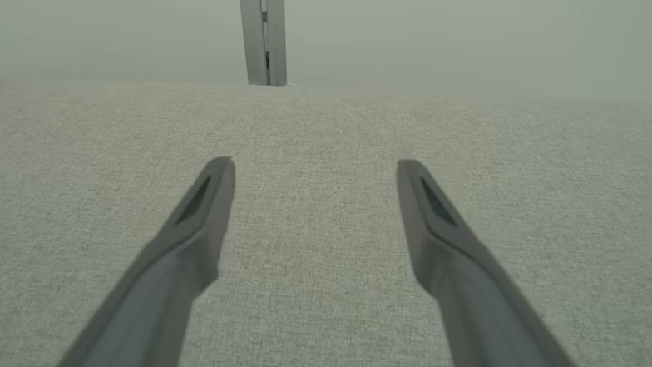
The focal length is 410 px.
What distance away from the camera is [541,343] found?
6.5cm

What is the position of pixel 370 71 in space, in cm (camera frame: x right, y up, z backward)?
(8.2, 20.8, -75.1)

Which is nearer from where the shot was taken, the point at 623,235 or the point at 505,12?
the point at 623,235

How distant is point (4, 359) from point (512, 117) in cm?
42.6

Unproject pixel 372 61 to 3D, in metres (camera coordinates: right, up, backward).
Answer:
(0.084, 0.222, -0.739)

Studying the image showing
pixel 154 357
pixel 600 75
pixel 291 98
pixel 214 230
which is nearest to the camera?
pixel 154 357

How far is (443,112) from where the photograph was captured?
1.337ft

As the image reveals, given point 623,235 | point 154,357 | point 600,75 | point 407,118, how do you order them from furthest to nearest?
point 600,75 > point 407,118 > point 623,235 > point 154,357

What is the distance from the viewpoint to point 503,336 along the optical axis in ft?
0.221

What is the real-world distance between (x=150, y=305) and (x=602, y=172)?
362 mm

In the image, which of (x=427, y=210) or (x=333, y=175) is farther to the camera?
(x=333, y=175)

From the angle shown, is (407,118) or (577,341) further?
(407,118)

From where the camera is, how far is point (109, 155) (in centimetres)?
32.4

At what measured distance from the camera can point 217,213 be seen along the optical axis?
0.091 meters

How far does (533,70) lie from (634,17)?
174 mm

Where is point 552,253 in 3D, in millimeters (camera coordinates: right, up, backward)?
(137, -42, -262)

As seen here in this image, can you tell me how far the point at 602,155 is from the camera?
35.5cm

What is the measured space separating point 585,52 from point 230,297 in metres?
0.764

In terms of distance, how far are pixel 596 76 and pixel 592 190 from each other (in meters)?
0.558

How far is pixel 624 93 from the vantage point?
76.1cm

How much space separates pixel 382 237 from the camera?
0.264 meters

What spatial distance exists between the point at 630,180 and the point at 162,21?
71.1cm

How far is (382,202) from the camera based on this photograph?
289mm
